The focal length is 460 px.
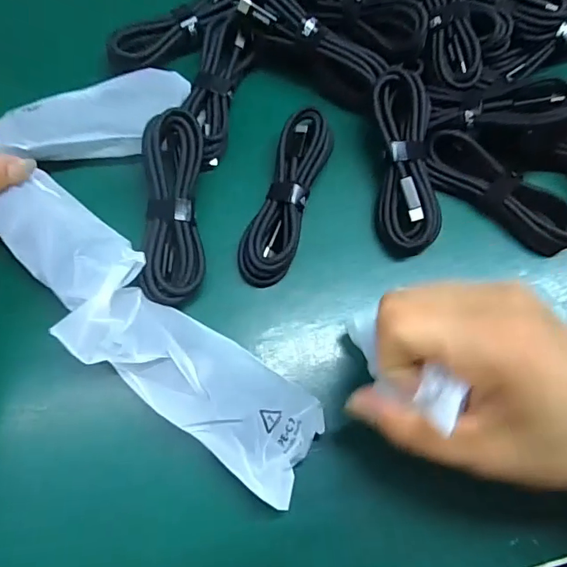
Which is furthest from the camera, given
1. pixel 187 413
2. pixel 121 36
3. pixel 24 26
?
pixel 24 26

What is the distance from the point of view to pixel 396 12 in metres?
0.289

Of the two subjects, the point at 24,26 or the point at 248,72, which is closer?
the point at 248,72

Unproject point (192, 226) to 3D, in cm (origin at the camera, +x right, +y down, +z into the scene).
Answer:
(-5.3, -3.3, 26.9)

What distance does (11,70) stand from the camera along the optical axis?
0.557 m

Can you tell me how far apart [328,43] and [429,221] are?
5.20 inches

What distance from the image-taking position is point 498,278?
0.284 metres

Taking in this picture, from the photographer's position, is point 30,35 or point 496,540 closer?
point 496,540

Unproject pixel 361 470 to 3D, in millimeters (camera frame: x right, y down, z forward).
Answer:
(41, 100, 247)

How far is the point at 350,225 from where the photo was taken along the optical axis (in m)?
0.295

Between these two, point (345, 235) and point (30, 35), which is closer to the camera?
point (345, 235)

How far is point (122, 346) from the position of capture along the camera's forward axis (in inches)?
8.87

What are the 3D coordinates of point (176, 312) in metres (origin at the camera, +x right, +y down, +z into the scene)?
(-0.059, 0.016, 0.254)

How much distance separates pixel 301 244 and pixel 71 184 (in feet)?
0.483

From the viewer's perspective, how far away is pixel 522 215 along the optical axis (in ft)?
0.919

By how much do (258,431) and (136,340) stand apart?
7.4 centimetres

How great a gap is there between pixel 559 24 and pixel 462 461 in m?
0.291

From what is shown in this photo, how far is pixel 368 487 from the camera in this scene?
0.798 feet

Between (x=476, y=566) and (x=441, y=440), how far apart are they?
3.85 inches

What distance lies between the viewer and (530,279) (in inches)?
11.05

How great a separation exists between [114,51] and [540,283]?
0.307 metres

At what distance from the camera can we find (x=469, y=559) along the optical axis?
0.228 metres

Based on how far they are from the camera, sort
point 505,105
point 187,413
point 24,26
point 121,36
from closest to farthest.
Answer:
point 187,413, point 505,105, point 121,36, point 24,26
